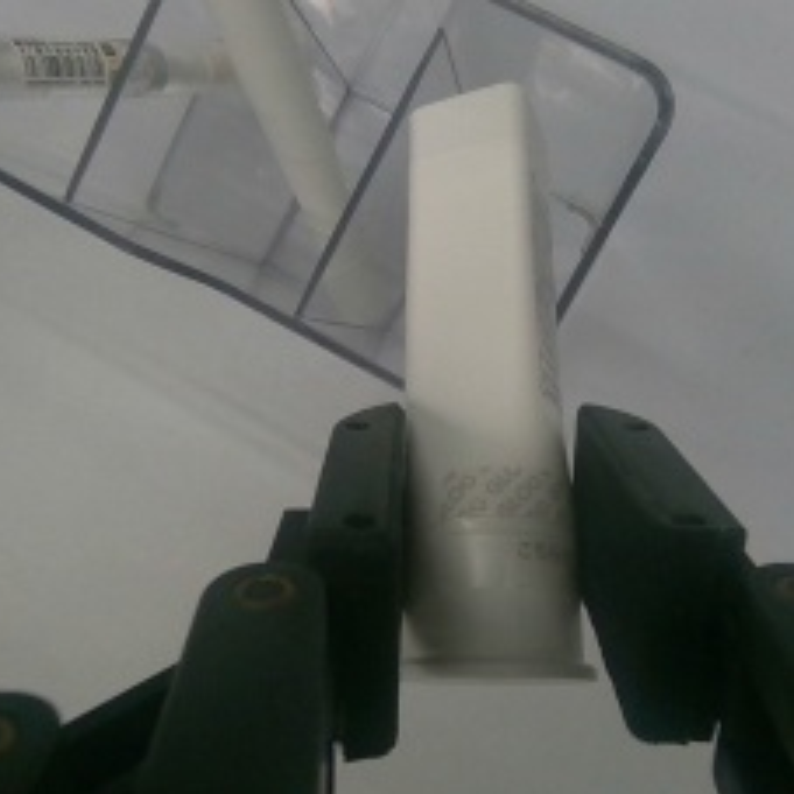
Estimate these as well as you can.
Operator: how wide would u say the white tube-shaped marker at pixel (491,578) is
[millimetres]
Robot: 17 millimetres.
